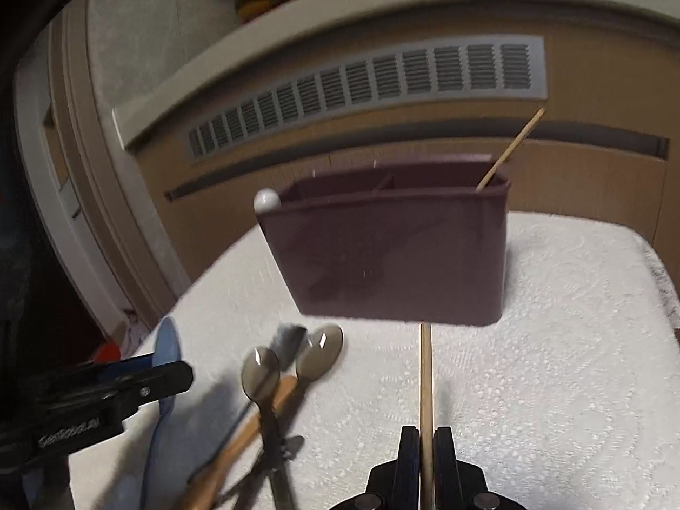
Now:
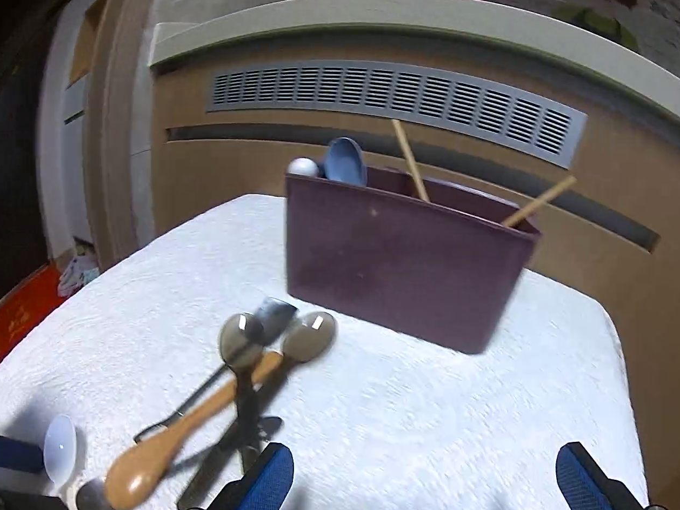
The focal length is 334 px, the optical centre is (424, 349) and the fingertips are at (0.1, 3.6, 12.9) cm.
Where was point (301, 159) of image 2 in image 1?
[262, 192]
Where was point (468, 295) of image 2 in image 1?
[459, 268]
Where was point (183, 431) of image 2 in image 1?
[224, 466]
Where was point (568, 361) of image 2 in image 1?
[596, 305]
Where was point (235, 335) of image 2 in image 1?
[256, 369]
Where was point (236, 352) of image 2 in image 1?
[259, 385]
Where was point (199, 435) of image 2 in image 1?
[237, 466]
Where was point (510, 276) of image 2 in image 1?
[493, 237]
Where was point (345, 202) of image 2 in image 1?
[314, 219]
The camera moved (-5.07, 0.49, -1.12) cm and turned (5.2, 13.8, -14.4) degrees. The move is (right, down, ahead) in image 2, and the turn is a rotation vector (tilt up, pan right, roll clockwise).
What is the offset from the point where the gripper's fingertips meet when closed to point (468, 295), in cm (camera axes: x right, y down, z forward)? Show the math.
Match in image 1: (459, 268)
Lens distortion: small
Corrected for the turn = (459, 268) rotated by (-5.2, -13.8, 14.4) degrees = (394, 300)
Parallax in x = 394 - 468 = -74 px
Pixels from centre = 394 - 424 = -30 px
Depth = (focal length * move right - pixels from centre * move ahead) / parallax = (334 * (-5.07) - (-30) * (-1.12)) / (-74) = (-1693.38 - 33.6) / (-74) = -1726.98 / (-74) = 23.3 cm
Right of the camera = (x - centre x) * depth / focal length = (468 - 424) * 23.3 / 334 = 3.1 cm
Down from the camera = (y - centre y) * depth / focal length = (295 - 349) * 23.3 / 334 = -3.8 cm
From the fingertips = (right, down, depth) - fingertips = (3.1, -3.8, 23.3) - (0.1, 3.6, 12.9) = (3.0, -7.4, 10.4) cm
Between the fingers? no
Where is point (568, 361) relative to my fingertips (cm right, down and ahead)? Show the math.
Match in image 1: (596, 305)
Lens distortion: too large to triangulate
Estimated depth ≈ 28.1 cm
Right of the camera ≈ 13.0 cm
Down from the camera ≈ 1.0 cm
From the fingertips = (right, down, depth) - fingertips = (13.0, 1.0, 28.1) - (0.1, 3.6, 12.9) = (12.9, -2.6, 15.2) cm
Between the fingers? no
